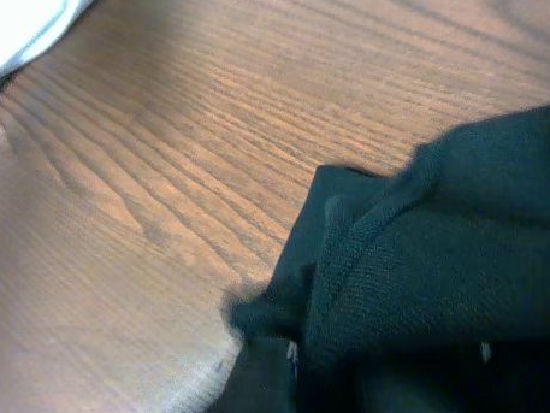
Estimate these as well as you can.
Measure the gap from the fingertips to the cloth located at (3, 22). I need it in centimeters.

approx 40.7 cm

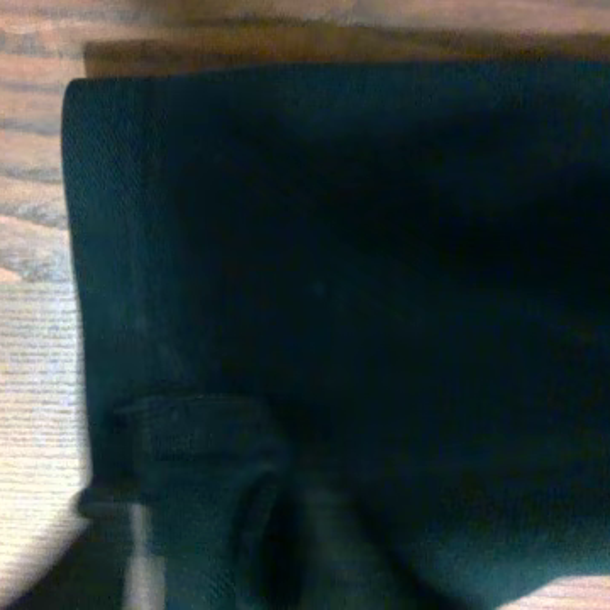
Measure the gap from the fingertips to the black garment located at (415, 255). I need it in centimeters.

approx 9.2 cm

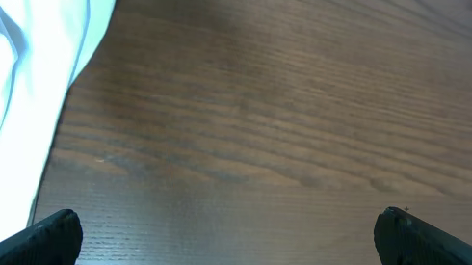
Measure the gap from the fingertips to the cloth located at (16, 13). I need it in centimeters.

approx 22.5 cm

